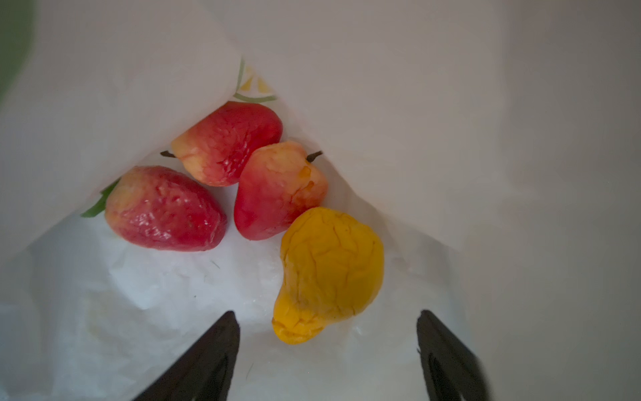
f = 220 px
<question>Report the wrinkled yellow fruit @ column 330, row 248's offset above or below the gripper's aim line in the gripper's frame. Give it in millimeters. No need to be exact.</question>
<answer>8 up</answer>
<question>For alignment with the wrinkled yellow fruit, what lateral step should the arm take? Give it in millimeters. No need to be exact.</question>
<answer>3 right</answer>
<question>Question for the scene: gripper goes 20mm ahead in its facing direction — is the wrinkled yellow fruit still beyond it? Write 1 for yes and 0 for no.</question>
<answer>1</answer>
